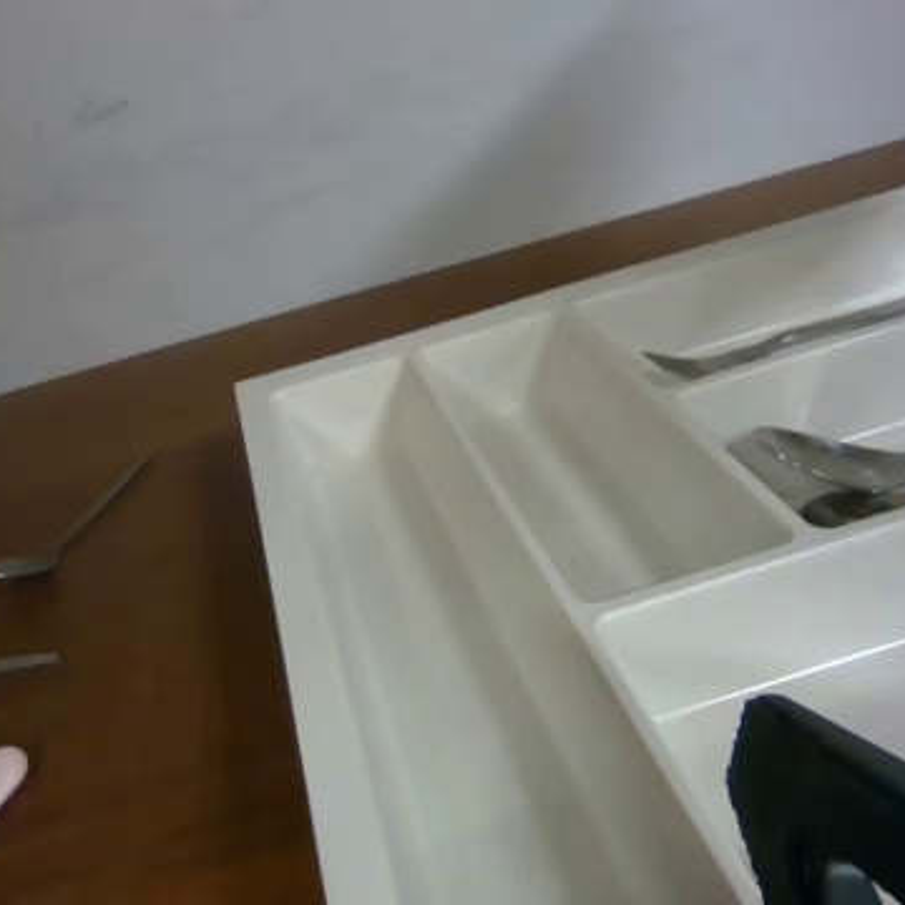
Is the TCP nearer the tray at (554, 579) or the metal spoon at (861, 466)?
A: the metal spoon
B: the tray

B

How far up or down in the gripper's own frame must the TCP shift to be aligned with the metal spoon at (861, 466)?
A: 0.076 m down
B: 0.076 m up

A

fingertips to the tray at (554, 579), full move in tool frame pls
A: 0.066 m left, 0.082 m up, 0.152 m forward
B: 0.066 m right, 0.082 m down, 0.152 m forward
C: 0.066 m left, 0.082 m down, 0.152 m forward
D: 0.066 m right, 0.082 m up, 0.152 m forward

B

